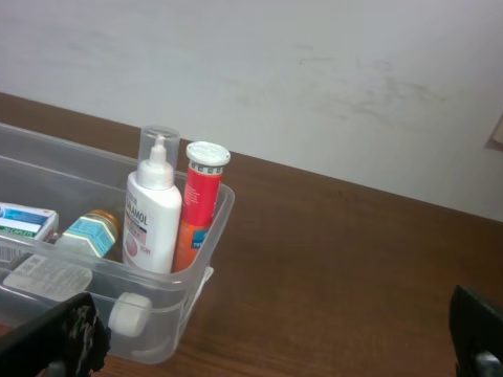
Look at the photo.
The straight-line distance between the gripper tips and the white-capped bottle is 195 mm.
